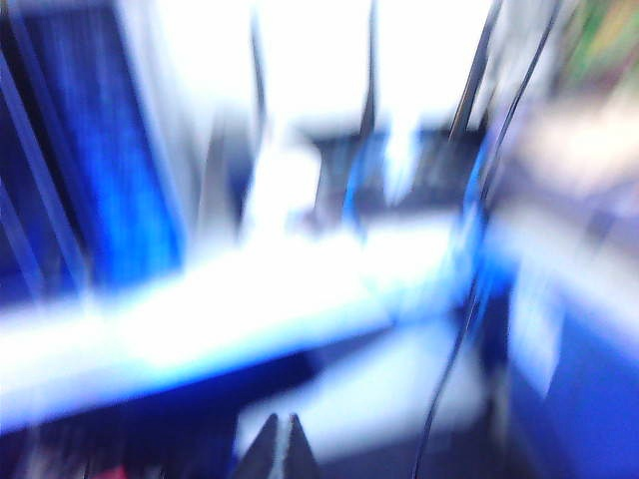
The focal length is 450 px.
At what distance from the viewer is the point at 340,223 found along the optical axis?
524mm

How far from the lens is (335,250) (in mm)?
505

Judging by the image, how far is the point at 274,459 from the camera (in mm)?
82

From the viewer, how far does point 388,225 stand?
0.520m

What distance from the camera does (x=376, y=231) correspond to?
0.515 meters

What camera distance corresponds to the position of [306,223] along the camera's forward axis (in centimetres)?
52.4
